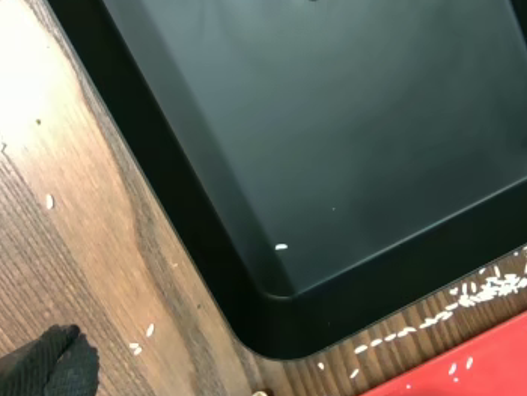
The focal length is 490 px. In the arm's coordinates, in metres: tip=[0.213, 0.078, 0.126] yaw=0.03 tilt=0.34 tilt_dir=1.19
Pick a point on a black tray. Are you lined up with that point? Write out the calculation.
Black tray: pixel (350, 65)
Spot straight below the gripper: (285, 209)
Gap right in the picture: about 0.030 m
Gap up in the picture: about 0.066 m
Picture right, in the arm's axes = (cos(yaw), sin(yaw)) = (cos(0.03), sin(0.03)) = (1.000, 0.030)
Picture up, in the arm's axes = (-sin(yaw), cos(yaw)) = (-0.030, 1.000)
Move = gap right * picture right + gap up * picture up = 0.030 * (1.000, 0.030) + 0.066 * (-0.030, 1.000) = (0.028, 0.067) m
Target = tip + move = (0.213, 0.078) + (0.028, 0.067) = (0.241, 0.145) m
Distance to move = sqrt(0.028^2 + 0.067^2) = 0.073 m
Lined up (within 0.02 m)? 0.073 >= 0.02, so no
